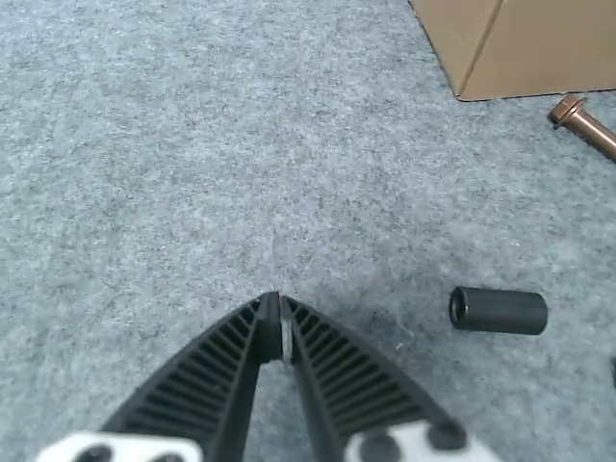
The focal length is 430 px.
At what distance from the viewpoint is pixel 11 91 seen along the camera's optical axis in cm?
24.5

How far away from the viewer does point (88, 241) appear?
0.200 metres

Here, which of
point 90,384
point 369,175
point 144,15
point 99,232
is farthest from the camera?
point 144,15

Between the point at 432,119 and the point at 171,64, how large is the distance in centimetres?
15.8

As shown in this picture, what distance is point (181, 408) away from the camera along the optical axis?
85 millimetres

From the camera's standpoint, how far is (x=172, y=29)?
27.8 centimetres

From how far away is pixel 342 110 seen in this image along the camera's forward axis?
250 millimetres

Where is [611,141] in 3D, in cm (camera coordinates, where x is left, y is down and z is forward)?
(-16.4, -4.8, 23.4)

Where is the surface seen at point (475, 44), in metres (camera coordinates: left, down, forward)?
(-0.089, -0.097, 0.229)

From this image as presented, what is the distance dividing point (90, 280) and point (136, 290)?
0.021 meters

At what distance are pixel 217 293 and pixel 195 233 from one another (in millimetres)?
32

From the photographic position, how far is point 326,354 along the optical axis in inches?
4.09

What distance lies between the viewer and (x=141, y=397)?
87 millimetres

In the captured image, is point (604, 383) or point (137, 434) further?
point (604, 383)

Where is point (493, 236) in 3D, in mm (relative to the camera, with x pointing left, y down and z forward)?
(-91, 3, 212)

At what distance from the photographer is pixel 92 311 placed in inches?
7.25

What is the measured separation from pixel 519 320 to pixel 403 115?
0.428 feet

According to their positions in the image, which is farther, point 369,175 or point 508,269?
point 369,175

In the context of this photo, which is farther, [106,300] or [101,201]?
[101,201]

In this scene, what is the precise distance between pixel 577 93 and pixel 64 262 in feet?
0.984

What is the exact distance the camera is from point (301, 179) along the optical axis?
224mm

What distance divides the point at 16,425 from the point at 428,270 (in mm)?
178

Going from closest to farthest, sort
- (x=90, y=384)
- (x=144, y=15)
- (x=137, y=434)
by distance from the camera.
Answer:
(x=137, y=434) < (x=90, y=384) < (x=144, y=15)
